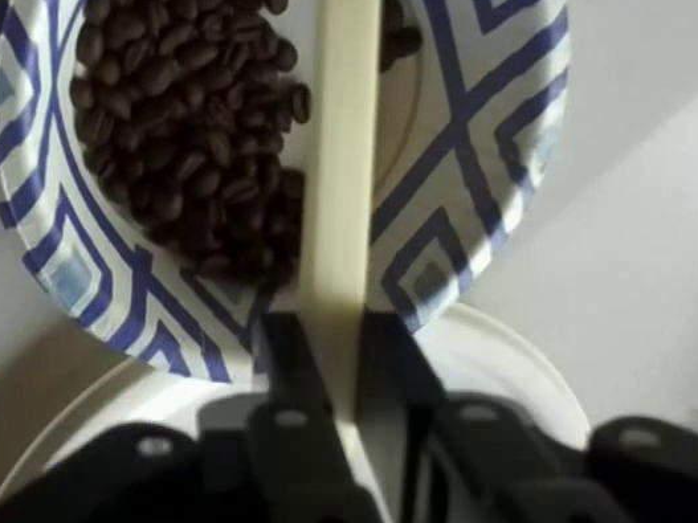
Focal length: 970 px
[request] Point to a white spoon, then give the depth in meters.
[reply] x=345, y=155, 0.15m
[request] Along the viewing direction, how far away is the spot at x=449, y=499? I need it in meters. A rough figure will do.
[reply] 0.13
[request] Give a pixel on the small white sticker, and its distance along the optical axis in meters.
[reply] Not in view.
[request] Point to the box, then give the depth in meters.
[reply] No box in this image.
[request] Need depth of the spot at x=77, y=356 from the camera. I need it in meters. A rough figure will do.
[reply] 0.27
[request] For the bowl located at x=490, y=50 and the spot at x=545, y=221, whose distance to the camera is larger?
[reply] spot at x=545, y=221
